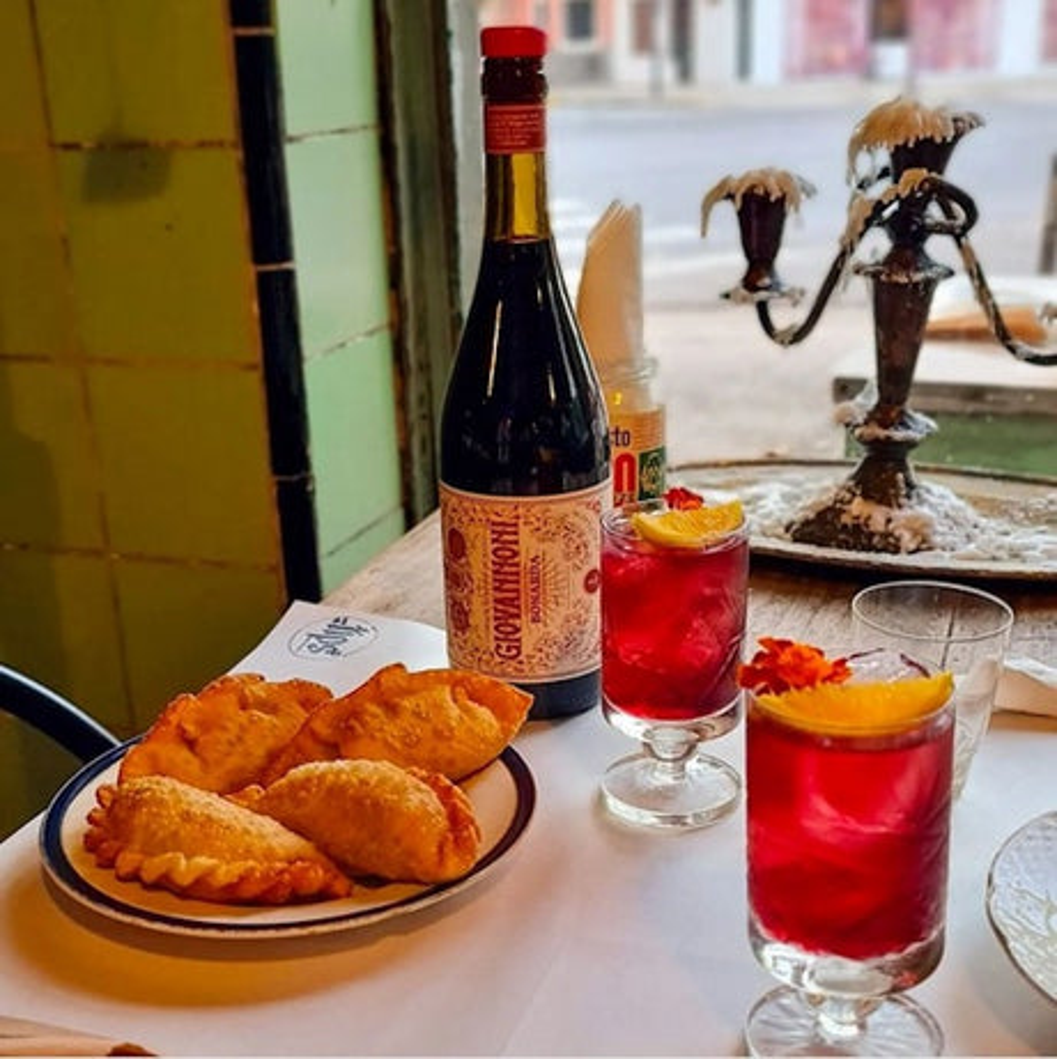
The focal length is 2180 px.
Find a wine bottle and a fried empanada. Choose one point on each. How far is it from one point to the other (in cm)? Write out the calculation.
Wine bottle: pixel (522, 426), depth ≈ 95.1 cm
Fried empanada: pixel (412, 722), depth ≈ 87.2 cm
Offset across the image ≈ 13.0 cm
Depth offset = 95.1 - 87.2 = 7.9 cm
Distance = sqrt(offset across the image^2 + depth offset^2) = sqrt(13.0^2 + 7.9^2) = 15.2 cm
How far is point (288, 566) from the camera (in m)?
1.41
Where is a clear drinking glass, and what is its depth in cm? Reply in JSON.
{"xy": [672, 669], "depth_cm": 88.2}
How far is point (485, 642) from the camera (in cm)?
95.5
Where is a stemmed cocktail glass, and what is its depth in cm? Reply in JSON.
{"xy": [849, 853], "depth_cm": 72.8}
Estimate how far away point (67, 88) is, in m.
1.34
